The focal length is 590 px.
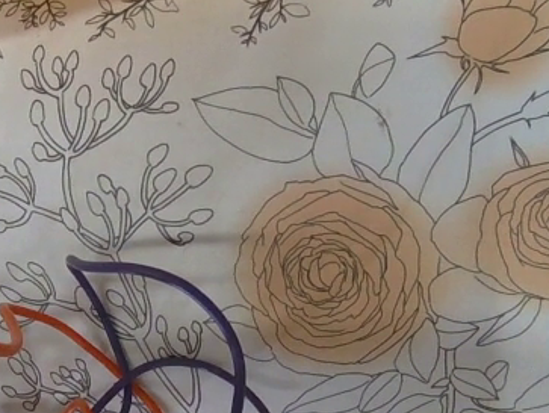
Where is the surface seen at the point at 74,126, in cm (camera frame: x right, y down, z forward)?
(-4.3, -1.7, 12.6)

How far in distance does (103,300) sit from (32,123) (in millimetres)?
42

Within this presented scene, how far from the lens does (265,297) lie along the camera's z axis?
122mm

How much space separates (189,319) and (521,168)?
7.1 cm

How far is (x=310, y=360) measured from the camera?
0.396 feet

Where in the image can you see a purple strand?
(223, 372)

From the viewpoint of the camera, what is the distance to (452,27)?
0.116 m

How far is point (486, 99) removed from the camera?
116 millimetres

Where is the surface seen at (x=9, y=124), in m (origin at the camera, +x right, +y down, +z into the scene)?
(-0.059, -0.018, 0.127)

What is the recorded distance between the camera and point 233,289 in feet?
0.401

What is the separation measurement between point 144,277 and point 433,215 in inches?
2.37

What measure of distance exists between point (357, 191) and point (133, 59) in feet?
0.176

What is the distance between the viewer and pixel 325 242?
0.120m

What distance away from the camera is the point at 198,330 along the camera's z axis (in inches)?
4.86

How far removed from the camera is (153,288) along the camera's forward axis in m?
0.124
